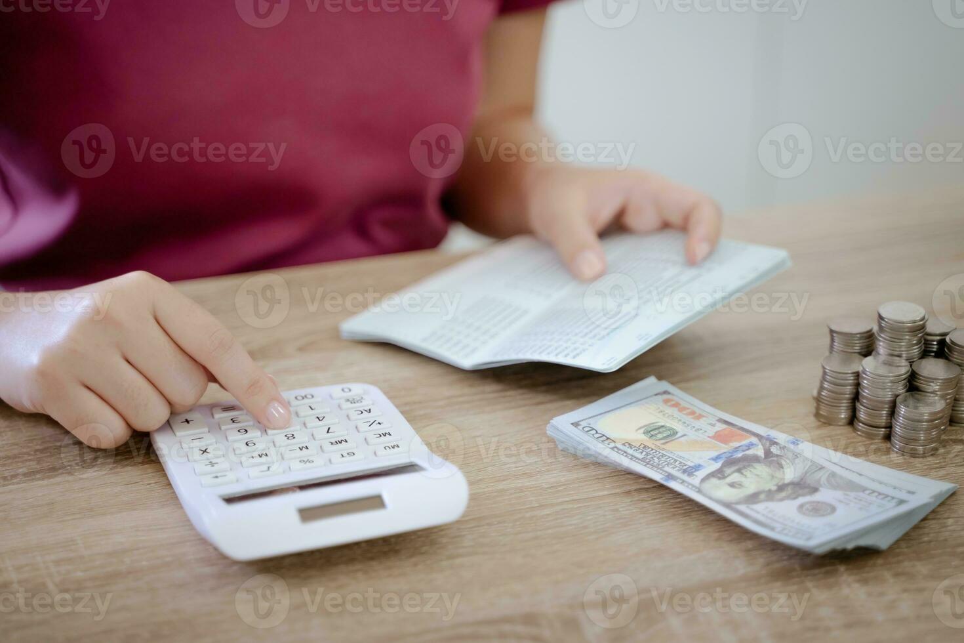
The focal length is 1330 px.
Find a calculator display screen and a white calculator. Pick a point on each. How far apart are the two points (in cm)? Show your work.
Calculator display screen: at (323, 482), depth ≈ 50.2 cm
White calculator: at (307, 474), depth ≈ 49.8 cm
Offset in the image plane ≈ 0.7 cm
Depth offset = 50.2 − 49.8 = 0.4 cm
Straight-line distance = √(offset in the image plane² + depth offset²) = √(0.7² + 0.4²) = 0.8 cm
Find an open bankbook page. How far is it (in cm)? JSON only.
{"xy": [564, 308], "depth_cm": 63.9}
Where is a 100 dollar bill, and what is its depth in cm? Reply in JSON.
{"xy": [748, 470], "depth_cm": 50.7}
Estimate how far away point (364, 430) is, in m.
0.530
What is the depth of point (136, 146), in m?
0.698
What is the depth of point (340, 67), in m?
0.741
